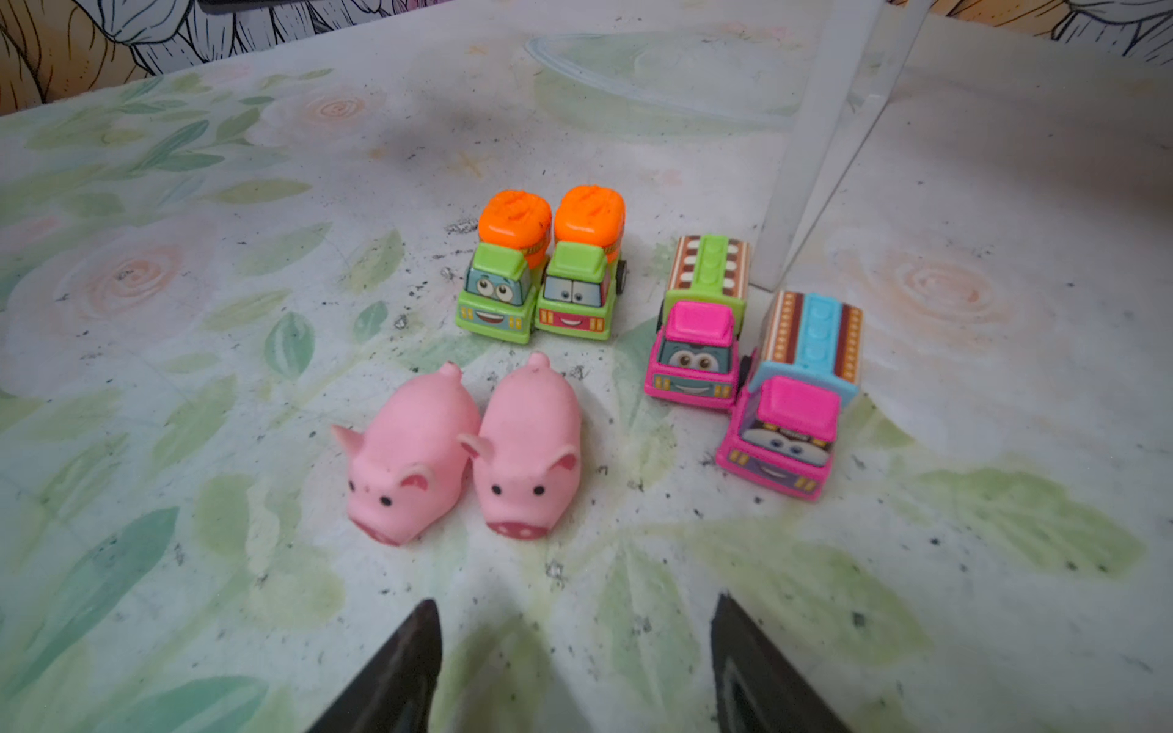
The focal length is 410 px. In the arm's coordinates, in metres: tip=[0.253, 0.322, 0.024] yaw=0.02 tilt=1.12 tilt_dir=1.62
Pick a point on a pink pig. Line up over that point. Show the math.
Pink pig: at (409, 462)
Where the gripper would land: (575, 634)
Error right in the image ~ -0.042 m
Error up in the image ~ 0.035 m
Image right, in the arm's axes = (cos(yaw), sin(yaw)) = (cos(0.02), sin(0.02)) = (1.000, 0.020)
Image up, in the arm's axes = (-sin(yaw), cos(yaw)) = (-0.020, 1.000)
Move = error right * image right + error up * image up = -0.042 * (1.000, 0.020) + 0.035 * (-0.020, 1.000) = (-0.043, 0.034) m
Goal = tip + move = (0.253, 0.322) + (-0.043, 0.034) = (0.210, 0.356) m
Distance to move = sqrt((-0.043)**2 + 0.034**2) = 0.055 m
Lined up already (within 0.02 m)? 0.055 >= 0.02, so no
